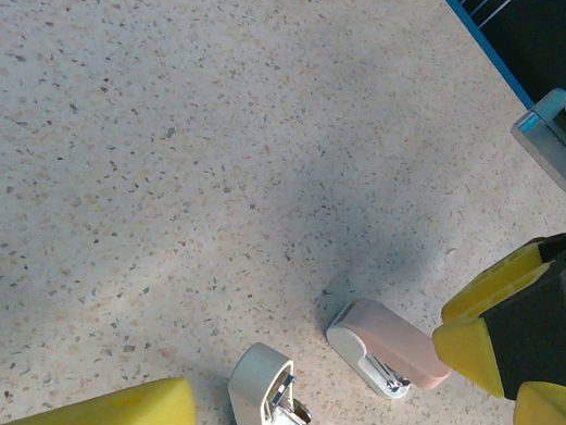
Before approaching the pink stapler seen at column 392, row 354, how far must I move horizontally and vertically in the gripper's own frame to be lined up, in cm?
right: 2.1 and down: 8.2
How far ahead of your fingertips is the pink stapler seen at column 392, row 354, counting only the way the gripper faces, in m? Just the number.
0.110
